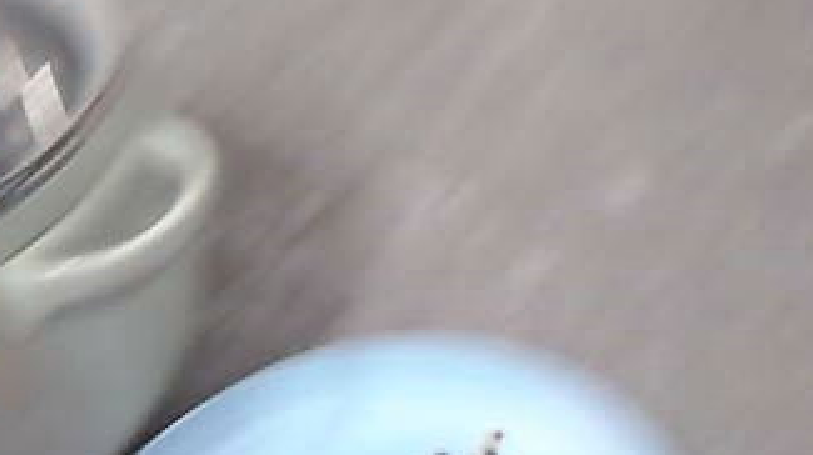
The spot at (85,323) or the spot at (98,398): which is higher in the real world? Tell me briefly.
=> The one that's higher is the spot at (85,323).
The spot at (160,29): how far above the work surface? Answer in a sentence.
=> Relative to the work surface, the height of the spot at (160,29) is 0.0 in.
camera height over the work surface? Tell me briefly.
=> The lens's height over the work surface is 12.8 in.
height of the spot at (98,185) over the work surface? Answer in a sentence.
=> Relative to the work surface, the height of the spot at (98,185) is 4.8 in.
